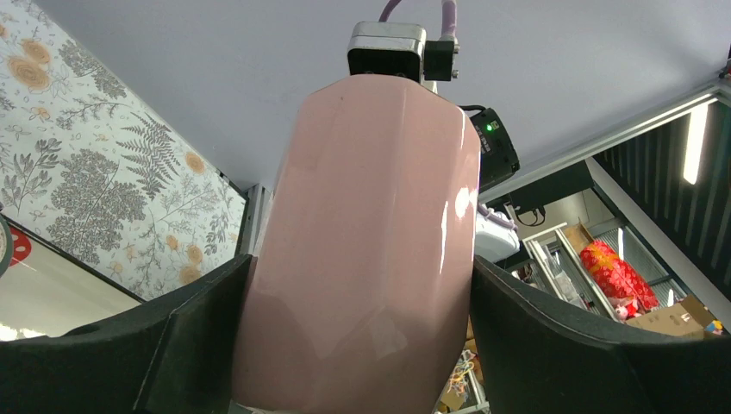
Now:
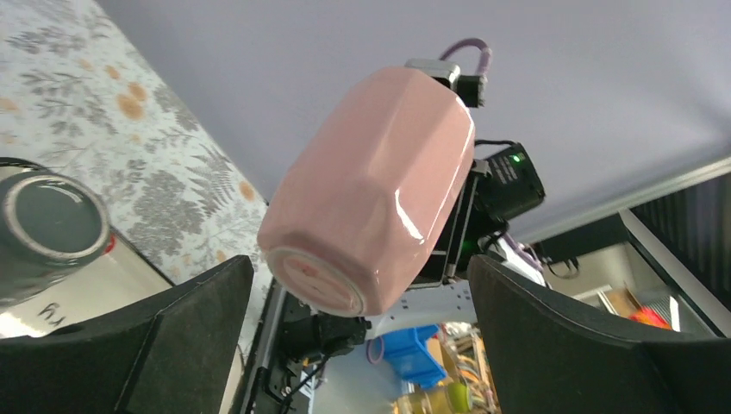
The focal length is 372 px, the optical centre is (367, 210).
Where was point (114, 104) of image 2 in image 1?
[4, 70]
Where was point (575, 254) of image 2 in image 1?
[542, 203]
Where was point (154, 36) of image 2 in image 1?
out of view
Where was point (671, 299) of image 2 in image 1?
[620, 230]
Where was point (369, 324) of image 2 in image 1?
hidden
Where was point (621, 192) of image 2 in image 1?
[586, 140]
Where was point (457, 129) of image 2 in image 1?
moved
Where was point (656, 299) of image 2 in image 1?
[606, 232]
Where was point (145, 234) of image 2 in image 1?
[72, 229]
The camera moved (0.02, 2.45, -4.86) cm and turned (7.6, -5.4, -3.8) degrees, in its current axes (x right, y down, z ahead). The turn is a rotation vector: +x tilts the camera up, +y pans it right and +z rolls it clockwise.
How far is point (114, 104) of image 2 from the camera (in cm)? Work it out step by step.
Match in image 1: (4, 70)
Lens distortion: small
With the camera's turn undone = (4, 70) rotated by (-7.6, 5.4, 3.8) degrees = (87, 113)
Disparity in x = 87 - 114 = -27 px
Pixels from centre = 87 - 367 = -280 px
Depth = (focal length * move right - pixels from centre * move ahead) / disparity = (372 * 0.02 - (-280) * (-4.86)) / (-27) = (7.44 - 1360.8) / (-27) = -1353.36 / (-27) = 50.1 cm
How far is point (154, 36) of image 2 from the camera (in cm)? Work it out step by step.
Match in image 1: out of view, so can't triangulate
Depth by eye ≈ 61.5 cm
